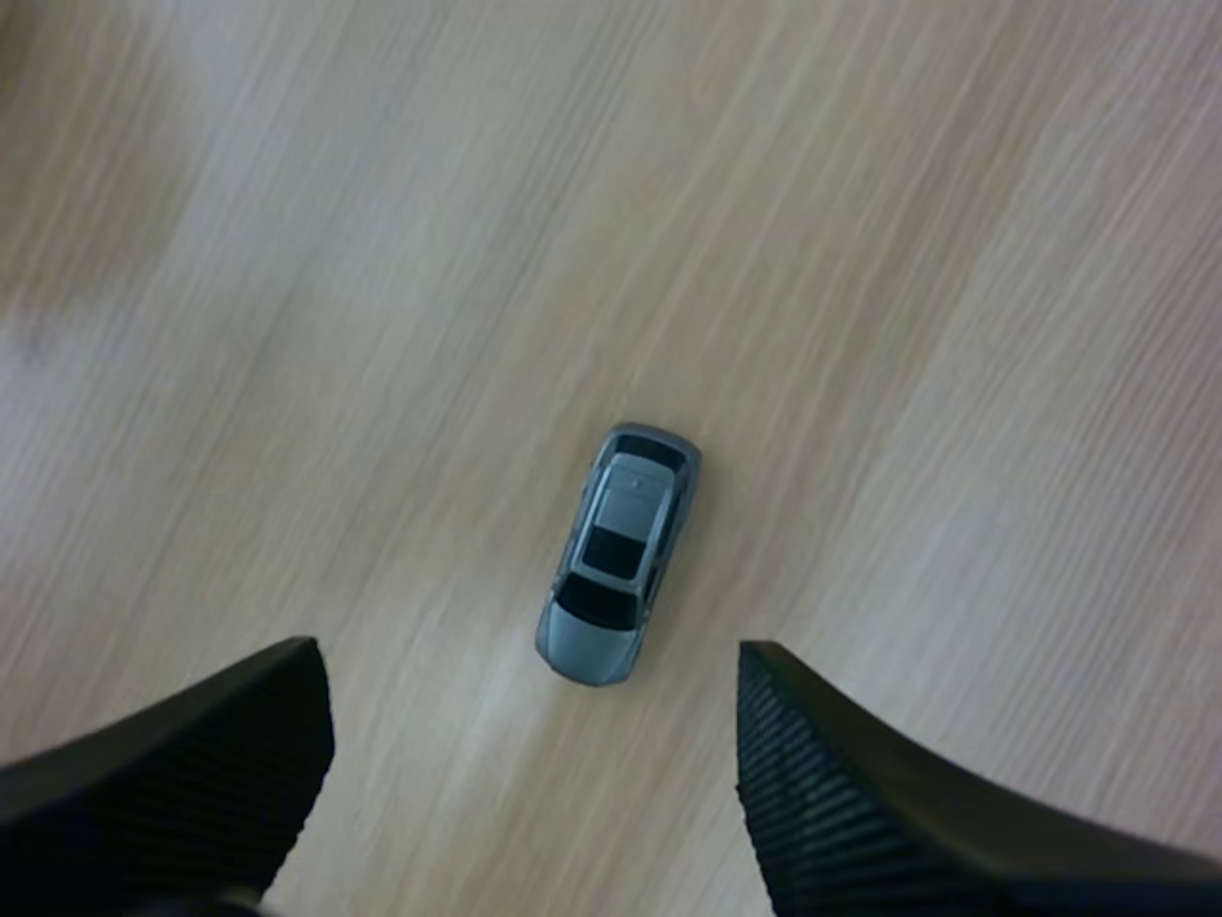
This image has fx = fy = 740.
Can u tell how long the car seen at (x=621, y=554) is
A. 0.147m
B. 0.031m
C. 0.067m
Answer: C
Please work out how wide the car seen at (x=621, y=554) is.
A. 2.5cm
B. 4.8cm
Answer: A
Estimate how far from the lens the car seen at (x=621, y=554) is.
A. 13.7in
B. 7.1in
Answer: B
